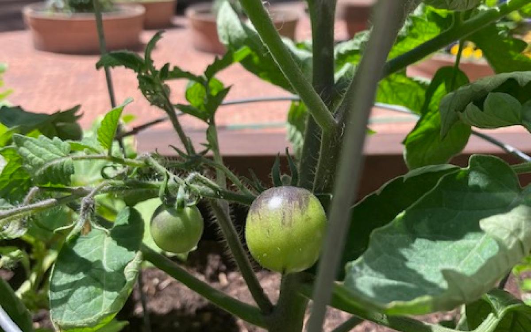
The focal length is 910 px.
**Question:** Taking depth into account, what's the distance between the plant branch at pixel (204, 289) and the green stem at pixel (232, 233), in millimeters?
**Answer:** Around 29 millimeters

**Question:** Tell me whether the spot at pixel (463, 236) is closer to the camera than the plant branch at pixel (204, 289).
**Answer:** Yes

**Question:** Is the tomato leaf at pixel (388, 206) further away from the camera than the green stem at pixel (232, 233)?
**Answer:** No

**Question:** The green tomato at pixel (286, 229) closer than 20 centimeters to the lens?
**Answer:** No

